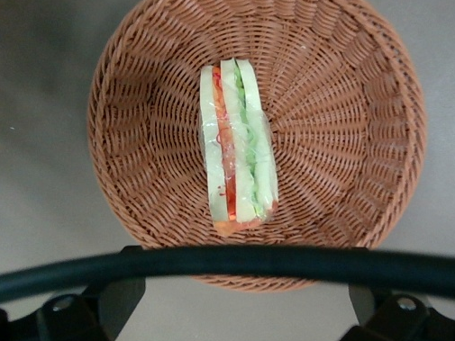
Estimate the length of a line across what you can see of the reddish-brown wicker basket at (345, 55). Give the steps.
Actual size ≈ 28.4 cm
Opposite edges: (89, 103), (423, 104)
Size in pixels = √((423 − 89)² + (104 − 103)²) = 334 px
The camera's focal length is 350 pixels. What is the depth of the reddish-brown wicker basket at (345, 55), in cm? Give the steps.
Distance from the camera = focal length × actual size / size in pixels = 350 × 28.4 / 334 = 29.8 cm
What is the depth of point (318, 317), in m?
0.398
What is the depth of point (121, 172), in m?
0.327
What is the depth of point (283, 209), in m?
0.356
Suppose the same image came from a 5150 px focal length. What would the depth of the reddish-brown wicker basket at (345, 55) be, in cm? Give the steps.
Distance from the camera = focal length × actual size / size in pixels = 5150 × 28.4 / 334 = 437.9 cm
